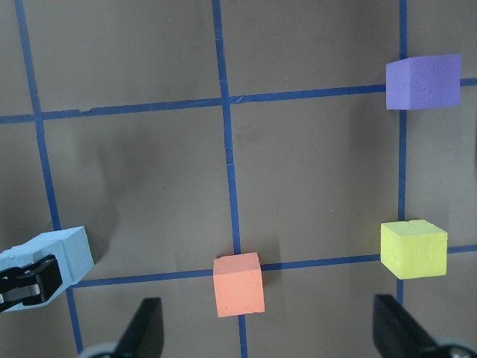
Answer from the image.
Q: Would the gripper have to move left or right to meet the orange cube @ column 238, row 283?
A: I'd say left.
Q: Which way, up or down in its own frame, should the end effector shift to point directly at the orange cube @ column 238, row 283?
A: It's down in the gripper's frame.
